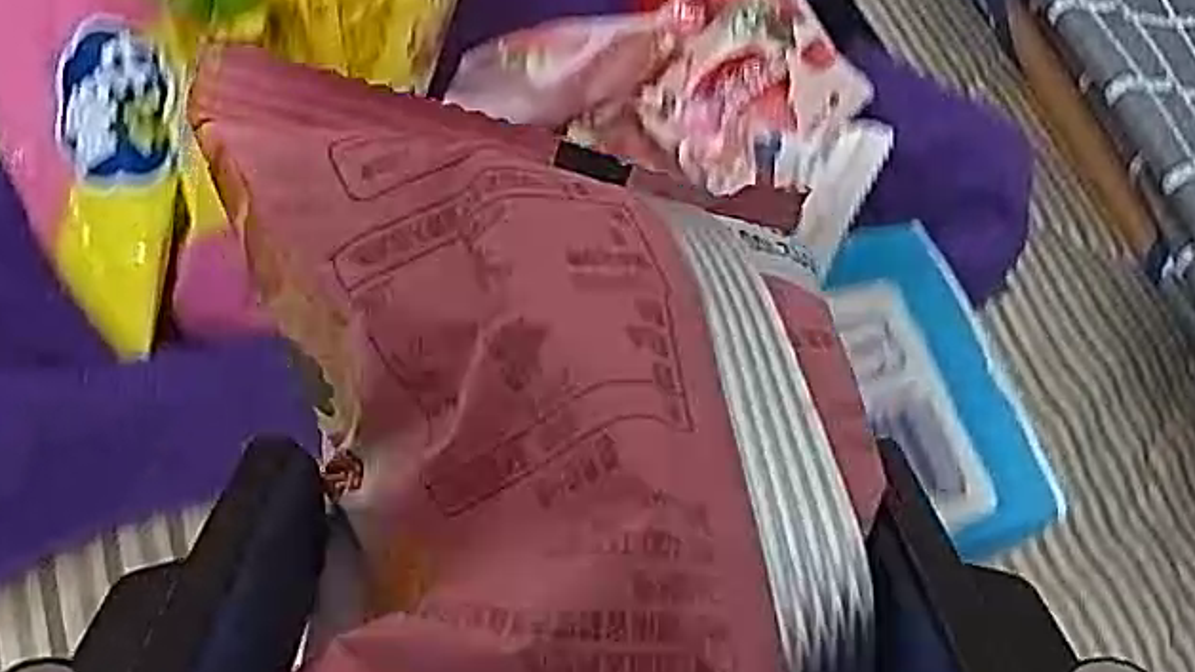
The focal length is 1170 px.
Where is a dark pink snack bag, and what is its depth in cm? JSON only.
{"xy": [587, 653], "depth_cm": 8.7}
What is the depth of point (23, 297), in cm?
26.5
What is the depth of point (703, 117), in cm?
31.7
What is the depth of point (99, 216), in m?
0.243
